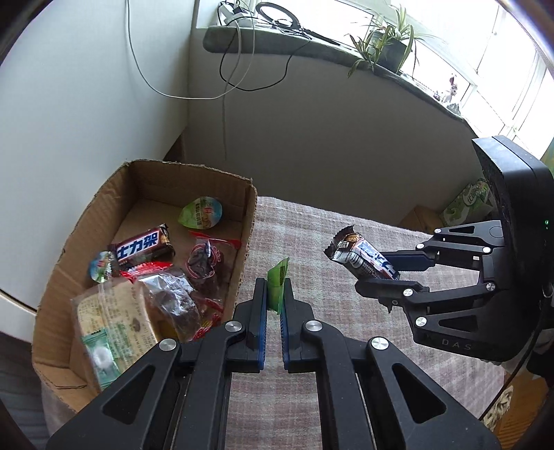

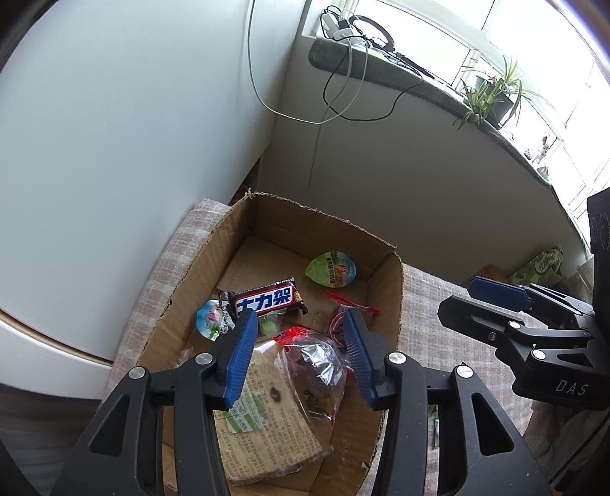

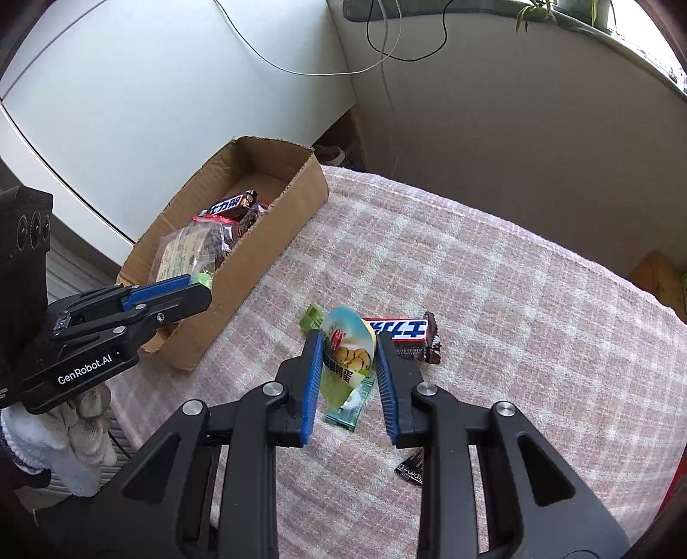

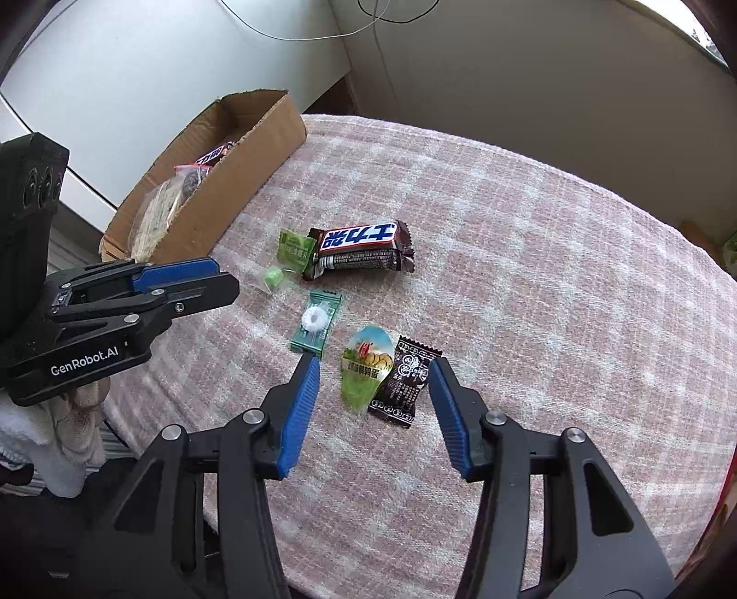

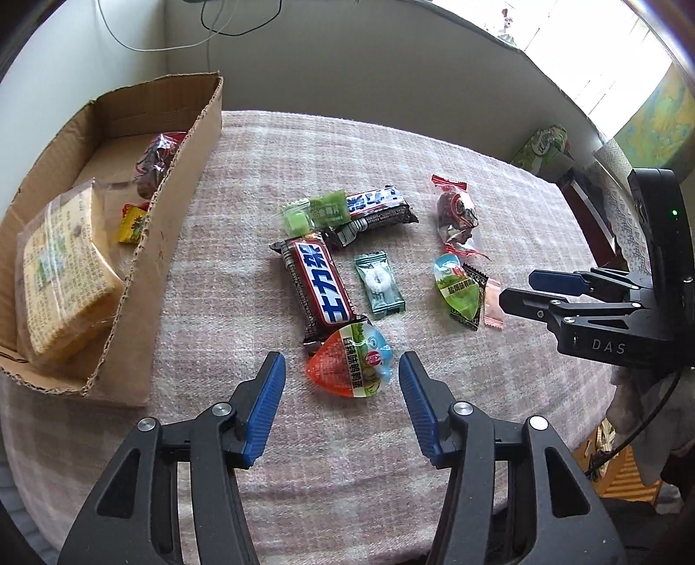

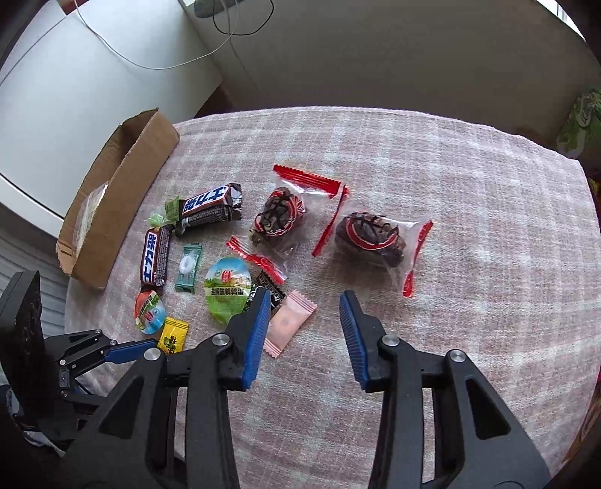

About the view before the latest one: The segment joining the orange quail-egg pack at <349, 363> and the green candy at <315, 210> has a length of 105 millimeters.
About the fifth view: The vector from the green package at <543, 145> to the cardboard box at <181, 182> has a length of 1009 millimeters.
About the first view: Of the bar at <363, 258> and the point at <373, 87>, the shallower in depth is the bar at <363, 258>.
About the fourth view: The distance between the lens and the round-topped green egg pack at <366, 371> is 156 millimeters.
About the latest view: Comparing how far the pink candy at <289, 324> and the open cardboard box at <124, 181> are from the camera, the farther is the open cardboard box.
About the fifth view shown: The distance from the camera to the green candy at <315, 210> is 180 millimeters.
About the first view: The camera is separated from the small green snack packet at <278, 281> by 110 millimeters.
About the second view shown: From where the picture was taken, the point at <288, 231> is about 251 millimeters away.
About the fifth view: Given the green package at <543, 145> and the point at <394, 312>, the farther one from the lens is the green package at <543, 145>.
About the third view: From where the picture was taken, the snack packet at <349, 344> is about 106 millimeters away.
